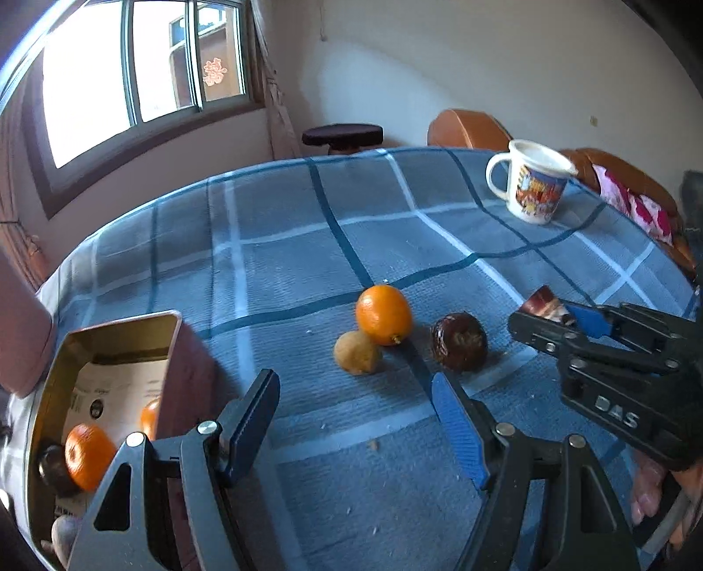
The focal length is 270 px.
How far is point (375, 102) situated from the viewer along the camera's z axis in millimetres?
1865

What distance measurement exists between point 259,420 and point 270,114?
2.44 m

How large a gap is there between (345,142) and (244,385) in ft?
6.51

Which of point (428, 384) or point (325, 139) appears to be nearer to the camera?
point (428, 384)

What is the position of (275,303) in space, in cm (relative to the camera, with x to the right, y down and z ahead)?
(-6.2, 0.0, 20.6)

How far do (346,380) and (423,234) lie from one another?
17.9 centimetres

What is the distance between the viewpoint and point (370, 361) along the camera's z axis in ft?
0.50

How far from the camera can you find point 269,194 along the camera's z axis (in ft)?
0.93

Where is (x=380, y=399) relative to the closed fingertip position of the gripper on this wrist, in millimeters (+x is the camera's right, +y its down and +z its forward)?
(16, 22, 20)

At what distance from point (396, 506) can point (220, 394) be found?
0.406 feet

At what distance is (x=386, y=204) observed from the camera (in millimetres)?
305

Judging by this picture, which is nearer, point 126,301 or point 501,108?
point 126,301

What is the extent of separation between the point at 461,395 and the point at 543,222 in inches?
13.35

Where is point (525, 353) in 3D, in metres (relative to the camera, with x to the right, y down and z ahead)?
(0.121, 0.036, 0.161)

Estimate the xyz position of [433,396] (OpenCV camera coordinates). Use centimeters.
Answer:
(3.6, 4.2, 11.3)

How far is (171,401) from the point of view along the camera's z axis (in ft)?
0.35

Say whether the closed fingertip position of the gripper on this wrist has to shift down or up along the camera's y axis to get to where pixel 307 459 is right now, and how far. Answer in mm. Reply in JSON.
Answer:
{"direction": "down", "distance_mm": 48}

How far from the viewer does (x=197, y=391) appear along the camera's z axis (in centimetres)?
13.3

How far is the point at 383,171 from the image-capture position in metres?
0.31

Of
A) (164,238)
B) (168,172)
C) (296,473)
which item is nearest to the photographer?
(296,473)

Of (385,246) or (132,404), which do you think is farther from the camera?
(385,246)

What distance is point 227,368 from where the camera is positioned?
164mm

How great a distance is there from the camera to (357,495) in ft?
0.36

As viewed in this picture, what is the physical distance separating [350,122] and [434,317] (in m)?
2.45

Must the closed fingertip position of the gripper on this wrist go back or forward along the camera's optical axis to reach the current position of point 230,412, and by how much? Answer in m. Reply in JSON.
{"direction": "back", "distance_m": 0.048}

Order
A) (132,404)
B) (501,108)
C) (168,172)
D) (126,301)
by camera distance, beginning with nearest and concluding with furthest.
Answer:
(132,404) < (126,301) < (168,172) < (501,108)

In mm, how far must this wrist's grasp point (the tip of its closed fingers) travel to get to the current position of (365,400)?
30
